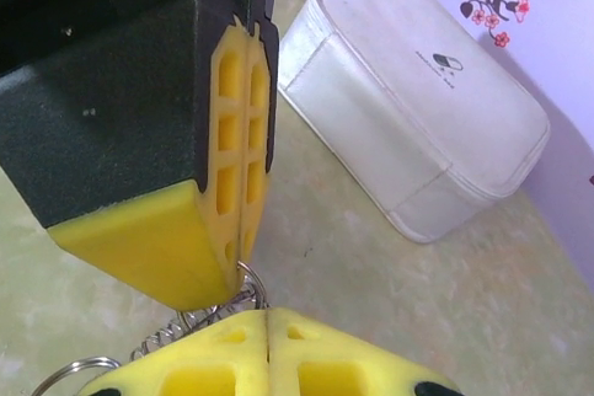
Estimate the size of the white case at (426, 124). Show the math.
Physical size ≈ 23.9 cm
Edges: (306, 4), (500, 198)
Size in the image = sqrt((500 - 306)^2 + (198 - 4)^2) = 274 px
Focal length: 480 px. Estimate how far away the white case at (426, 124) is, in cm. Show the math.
Distance = focal length * physical size / size in the image = 480 * 23.9 / 274 = 41.9 cm
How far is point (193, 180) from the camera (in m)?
0.086
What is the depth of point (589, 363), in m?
0.470
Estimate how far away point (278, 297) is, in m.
0.350
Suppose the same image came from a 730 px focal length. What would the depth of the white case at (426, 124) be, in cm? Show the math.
Distance = focal length * physical size / size in the image = 730 * 23.9 / 274 = 63.7 cm
